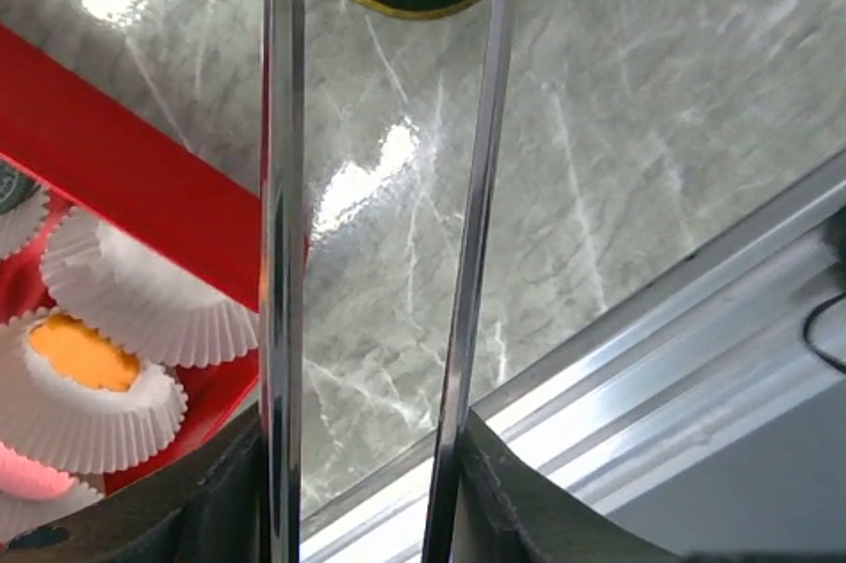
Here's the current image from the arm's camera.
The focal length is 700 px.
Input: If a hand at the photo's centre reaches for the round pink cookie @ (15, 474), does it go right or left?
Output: left
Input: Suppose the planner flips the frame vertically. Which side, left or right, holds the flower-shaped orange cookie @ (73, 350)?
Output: left
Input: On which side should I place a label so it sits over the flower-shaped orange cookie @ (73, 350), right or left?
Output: left
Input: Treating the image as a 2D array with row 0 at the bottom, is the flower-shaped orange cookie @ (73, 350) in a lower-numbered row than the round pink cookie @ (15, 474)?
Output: no
